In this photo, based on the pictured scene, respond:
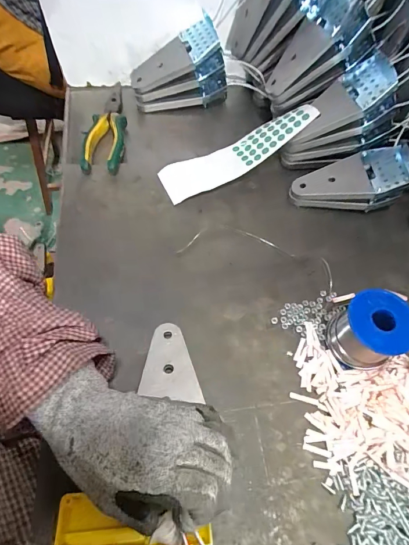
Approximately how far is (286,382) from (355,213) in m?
0.245

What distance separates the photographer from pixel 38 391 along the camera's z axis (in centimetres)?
23.9

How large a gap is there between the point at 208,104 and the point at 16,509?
1.982 feet

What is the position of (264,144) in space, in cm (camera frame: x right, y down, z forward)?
(8.1, -17.1, 46.1)

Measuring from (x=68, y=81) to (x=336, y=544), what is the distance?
0.687m

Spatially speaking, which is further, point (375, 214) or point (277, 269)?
point (375, 214)

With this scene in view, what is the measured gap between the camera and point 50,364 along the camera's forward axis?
0.247 m

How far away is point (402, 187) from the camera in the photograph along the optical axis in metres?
0.415

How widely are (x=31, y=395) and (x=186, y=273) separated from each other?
0.213 m

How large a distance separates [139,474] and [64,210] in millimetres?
341

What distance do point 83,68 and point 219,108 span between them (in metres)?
0.222

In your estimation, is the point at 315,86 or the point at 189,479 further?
the point at 315,86

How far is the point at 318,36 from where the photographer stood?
42.4cm

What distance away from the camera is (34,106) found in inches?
40.60

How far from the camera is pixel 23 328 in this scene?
0.855ft

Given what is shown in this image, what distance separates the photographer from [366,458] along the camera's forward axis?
0.295 m

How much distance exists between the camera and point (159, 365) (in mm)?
322

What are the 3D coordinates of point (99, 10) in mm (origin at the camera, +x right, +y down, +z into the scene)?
(-144, -360, 489)

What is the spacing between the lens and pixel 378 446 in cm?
29.5

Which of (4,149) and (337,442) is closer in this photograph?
(337,442)

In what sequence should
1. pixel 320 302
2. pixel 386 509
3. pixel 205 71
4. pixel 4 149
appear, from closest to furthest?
pixel 386 509
pixel 320 302
pixel 205 71
pixel 4 149

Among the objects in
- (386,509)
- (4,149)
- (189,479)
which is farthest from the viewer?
(4,149)

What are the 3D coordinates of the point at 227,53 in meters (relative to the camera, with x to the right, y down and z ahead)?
(0.036, -0.332, 0.533)
